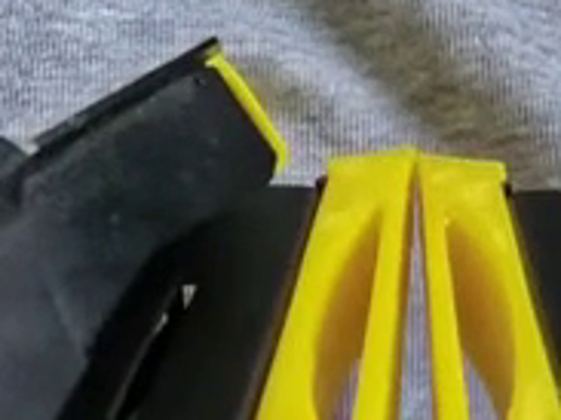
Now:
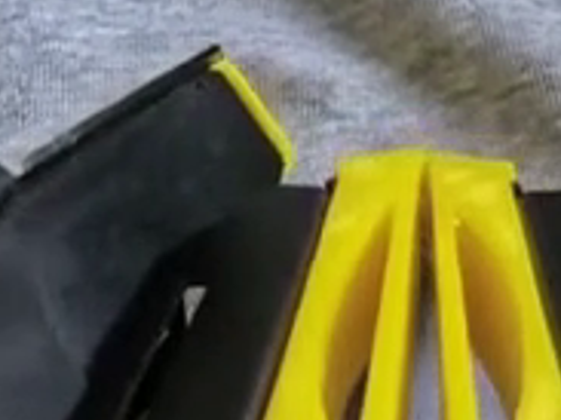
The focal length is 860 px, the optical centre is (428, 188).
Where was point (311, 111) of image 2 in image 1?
[309, 127]
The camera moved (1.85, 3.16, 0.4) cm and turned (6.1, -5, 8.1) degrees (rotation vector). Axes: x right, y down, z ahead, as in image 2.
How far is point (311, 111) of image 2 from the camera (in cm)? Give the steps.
Match in image 1: (309, 127)
Lens distortion: small
Without the rotation = (309, 127) rotated by (-6.1, 5, -8.1) degrees = (384, 230)
Disparity in y = 230 - 111 = 119 px
Pixels from centre = 230 - 188 = 42 px
Depth = (focal length * move down - pixels from centre * move ahead) / disparity = (860 * 3.16 - 42 * 0.4) / 119 = (2717.6 - 16.8) / 119 = 2700.8 / 119 = 22.7 cm
